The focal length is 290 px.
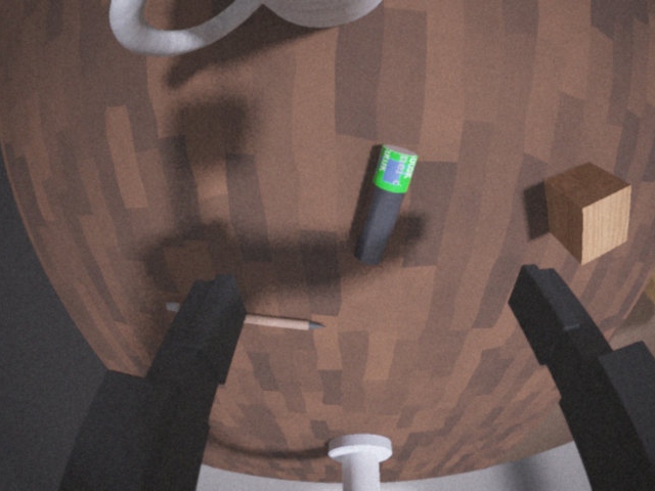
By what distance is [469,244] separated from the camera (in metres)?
0.173

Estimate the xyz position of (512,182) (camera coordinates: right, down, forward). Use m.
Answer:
(0.109, -0.038, 0.148)

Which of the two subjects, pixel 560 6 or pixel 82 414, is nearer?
pixel 560 6

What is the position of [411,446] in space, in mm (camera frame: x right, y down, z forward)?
(121, 308, 362)

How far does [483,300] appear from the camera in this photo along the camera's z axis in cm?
19.7

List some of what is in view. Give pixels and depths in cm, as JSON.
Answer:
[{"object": "block", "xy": [587, 211], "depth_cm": 10.9}, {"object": "pen", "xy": [265, 319], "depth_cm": 21.2}, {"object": "battery", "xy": [384, 203], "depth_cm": 14.4}]

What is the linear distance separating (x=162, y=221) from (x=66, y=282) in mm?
188

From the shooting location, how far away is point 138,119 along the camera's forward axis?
0.144 metres

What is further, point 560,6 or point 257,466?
point 257,466

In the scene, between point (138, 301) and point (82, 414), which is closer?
point (138, 301)

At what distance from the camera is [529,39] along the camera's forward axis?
0.336 ft

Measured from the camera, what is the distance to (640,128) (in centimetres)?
10.9

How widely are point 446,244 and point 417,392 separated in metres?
0.181

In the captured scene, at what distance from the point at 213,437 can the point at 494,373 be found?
1.433 feet

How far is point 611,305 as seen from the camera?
0.640ft

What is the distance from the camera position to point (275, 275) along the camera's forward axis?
0.196 m

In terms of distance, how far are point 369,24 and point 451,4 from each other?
0.143 feet

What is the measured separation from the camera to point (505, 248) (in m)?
0.172
